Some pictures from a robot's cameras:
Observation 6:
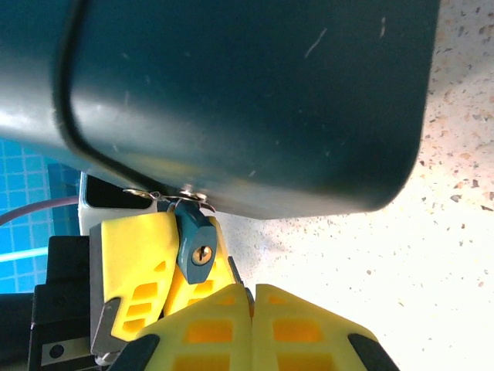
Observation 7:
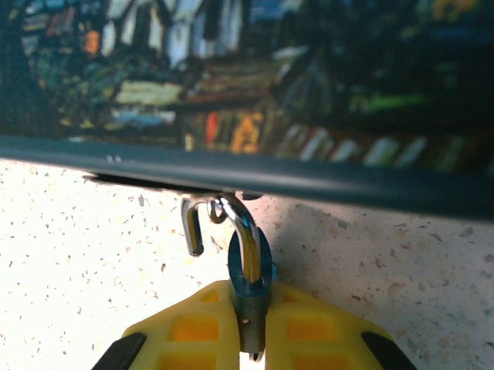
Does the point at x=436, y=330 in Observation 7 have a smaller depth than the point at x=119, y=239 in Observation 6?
yes

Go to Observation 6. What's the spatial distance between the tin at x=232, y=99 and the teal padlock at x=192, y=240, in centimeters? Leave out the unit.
7.3

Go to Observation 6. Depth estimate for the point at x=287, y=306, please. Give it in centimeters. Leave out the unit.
7.6

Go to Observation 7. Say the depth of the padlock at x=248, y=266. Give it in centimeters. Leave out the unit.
7.1

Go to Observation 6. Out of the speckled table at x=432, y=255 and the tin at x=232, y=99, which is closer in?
tin

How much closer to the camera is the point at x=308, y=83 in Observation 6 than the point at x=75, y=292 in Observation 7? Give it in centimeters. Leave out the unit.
8.3

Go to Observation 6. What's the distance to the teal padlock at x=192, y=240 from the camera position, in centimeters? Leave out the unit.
11.7

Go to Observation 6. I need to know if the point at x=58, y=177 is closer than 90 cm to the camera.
yes

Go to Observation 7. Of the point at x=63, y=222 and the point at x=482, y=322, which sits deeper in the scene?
point at x=63, y=222

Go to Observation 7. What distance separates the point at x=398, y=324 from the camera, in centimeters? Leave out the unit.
8.4

